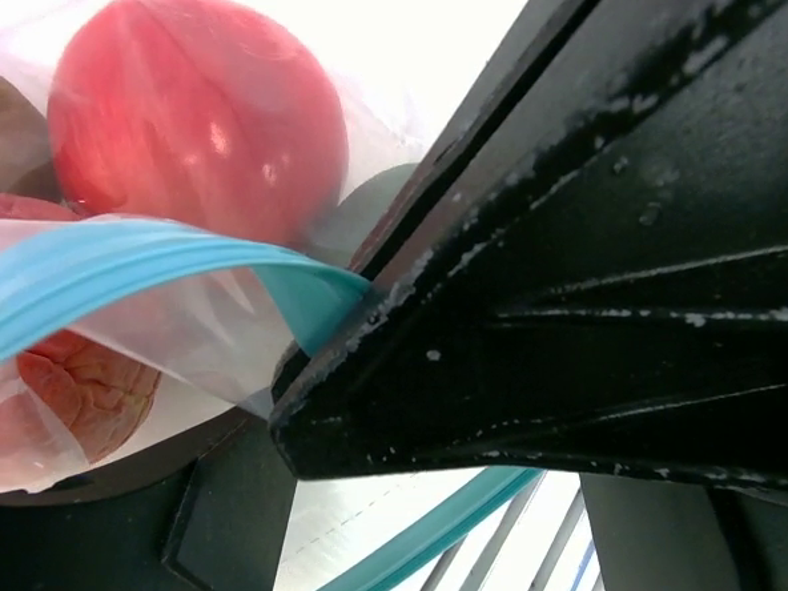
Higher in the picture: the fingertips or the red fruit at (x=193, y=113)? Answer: The red fruit at (x=193, y=113).
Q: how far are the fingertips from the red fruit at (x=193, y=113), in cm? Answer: About 9.5 centimeters.
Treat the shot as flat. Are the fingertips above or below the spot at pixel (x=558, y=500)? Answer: Above.
